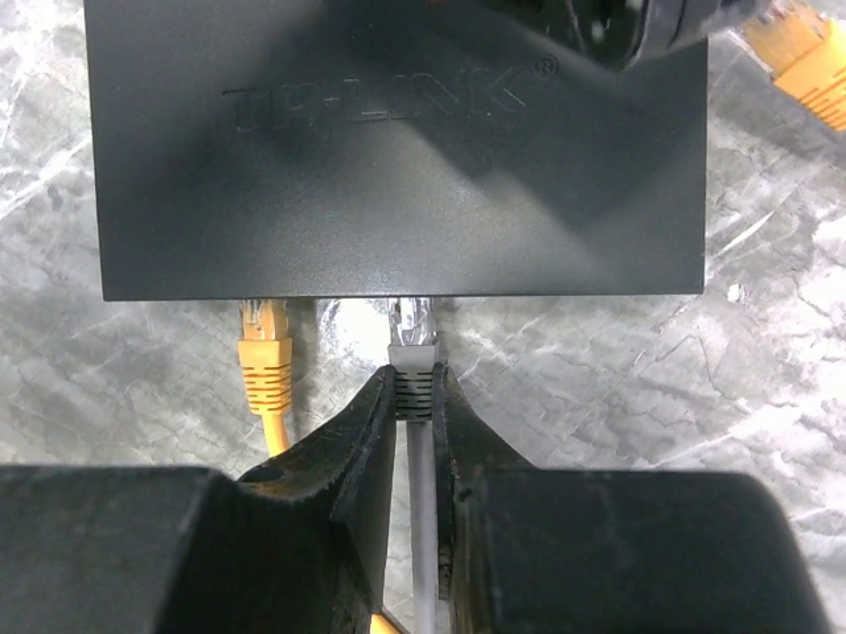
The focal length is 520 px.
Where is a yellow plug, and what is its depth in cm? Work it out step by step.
Location: (266, 342)
Endpoints: (243, 378), (290, 378)
Apparent size = 290 - 243 = 47 px
True size: about 1.3 cm
Distance = focal length * true size / apparent size = 520 * 1.3 / 47 = 14.4 cm
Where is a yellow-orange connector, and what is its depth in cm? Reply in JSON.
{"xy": [800, 45], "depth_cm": 11.0}
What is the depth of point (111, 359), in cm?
17.6
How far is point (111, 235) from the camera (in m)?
0.136
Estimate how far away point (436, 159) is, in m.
0.123
